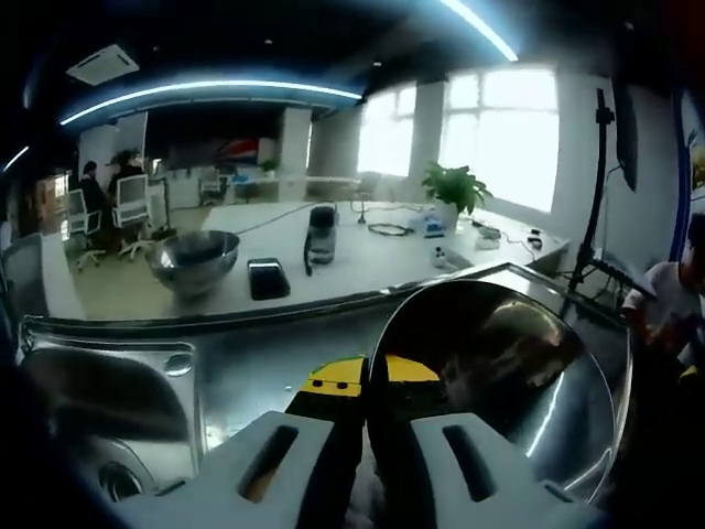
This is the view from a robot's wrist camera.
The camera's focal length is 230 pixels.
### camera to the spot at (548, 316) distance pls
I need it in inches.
The spot at (548, 316) sits about 6.0 inches away.

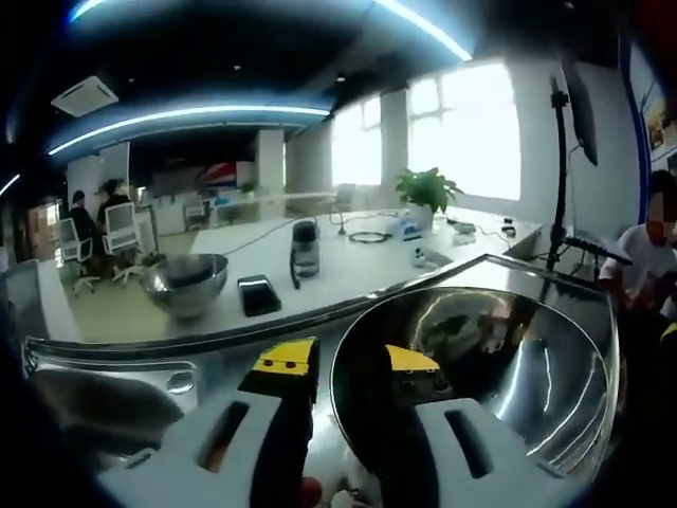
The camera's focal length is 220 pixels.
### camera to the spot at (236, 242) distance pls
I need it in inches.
The spot at (236, 242) sits about 33.8 inches away.

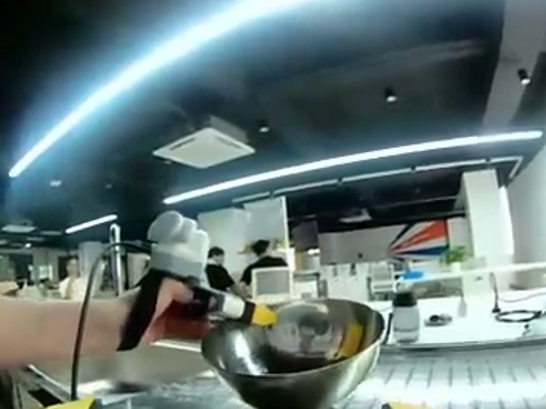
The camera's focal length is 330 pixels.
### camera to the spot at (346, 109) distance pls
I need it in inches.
The spot at (346, 109) sits about 138.6 inches away.

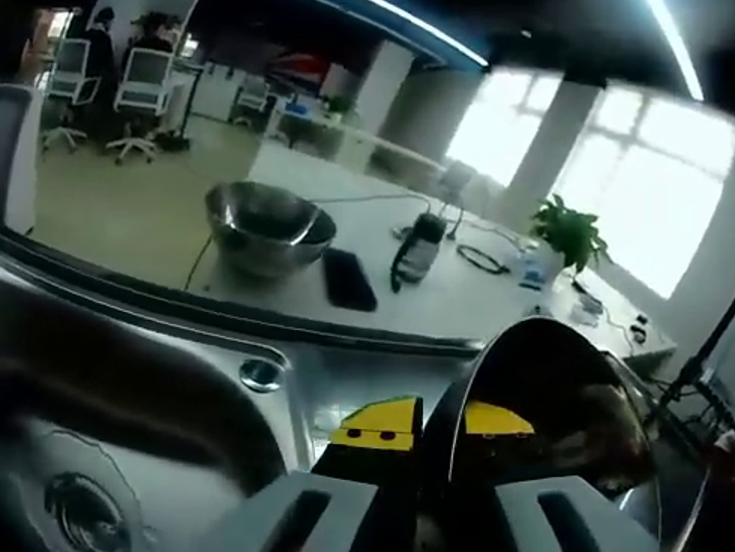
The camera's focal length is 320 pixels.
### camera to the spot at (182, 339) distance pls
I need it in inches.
The spot at (182, 339) sits about 9.9 inches away.

